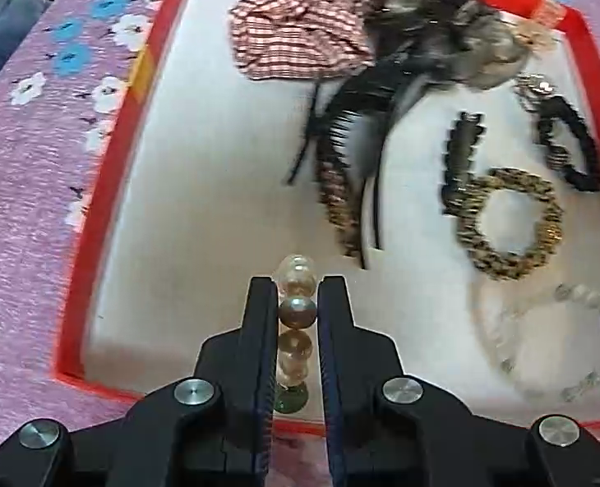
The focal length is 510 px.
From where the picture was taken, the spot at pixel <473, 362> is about 21 cm away.
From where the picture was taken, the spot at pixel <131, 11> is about 25 cm away.
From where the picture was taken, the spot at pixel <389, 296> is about 22 cm away.
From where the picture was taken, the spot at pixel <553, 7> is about 26 cm away.
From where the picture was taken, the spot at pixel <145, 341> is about 19 cm away.
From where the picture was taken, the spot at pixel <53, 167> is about 21 cm away.
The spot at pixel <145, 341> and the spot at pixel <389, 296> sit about 10 cm from each other.
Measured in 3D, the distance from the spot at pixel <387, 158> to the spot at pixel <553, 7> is 16 cm.
